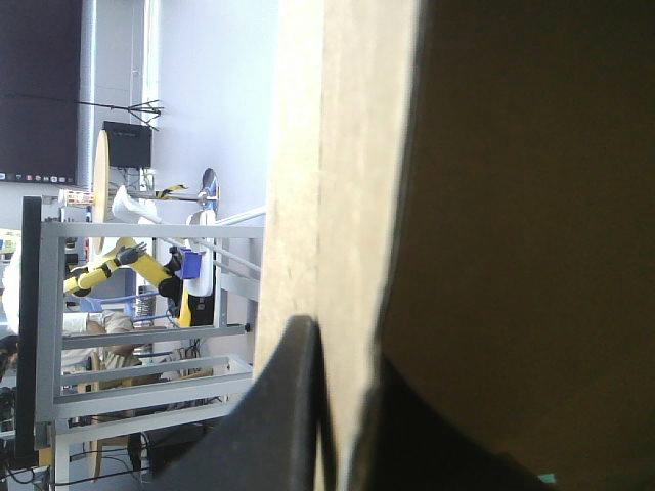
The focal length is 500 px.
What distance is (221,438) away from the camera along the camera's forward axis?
7.0 cm

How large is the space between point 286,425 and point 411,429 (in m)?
0.02

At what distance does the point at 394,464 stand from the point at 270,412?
0.02 metres

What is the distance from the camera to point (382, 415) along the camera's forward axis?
76 mm

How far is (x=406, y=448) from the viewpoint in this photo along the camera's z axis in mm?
66

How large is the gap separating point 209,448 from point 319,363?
3.4 cm

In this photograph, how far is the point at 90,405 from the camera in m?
1.29

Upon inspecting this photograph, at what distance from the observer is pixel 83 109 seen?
170.69 inches

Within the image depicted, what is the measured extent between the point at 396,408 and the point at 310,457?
0.051ft

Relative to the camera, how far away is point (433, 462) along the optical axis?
62 mm

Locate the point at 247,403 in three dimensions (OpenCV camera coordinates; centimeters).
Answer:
(-1.2, 2.9, 8.0)

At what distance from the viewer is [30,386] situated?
3.806ft

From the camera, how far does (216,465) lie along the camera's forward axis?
0.208 feet

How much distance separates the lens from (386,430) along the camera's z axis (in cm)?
7.1

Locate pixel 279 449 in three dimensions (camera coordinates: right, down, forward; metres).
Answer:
(-0.006, 0.030, 0.067)

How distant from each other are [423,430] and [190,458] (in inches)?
1.24

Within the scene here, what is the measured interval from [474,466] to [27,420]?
136.8 cm

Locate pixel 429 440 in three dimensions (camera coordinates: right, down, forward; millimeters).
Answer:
(14, 29, 68)
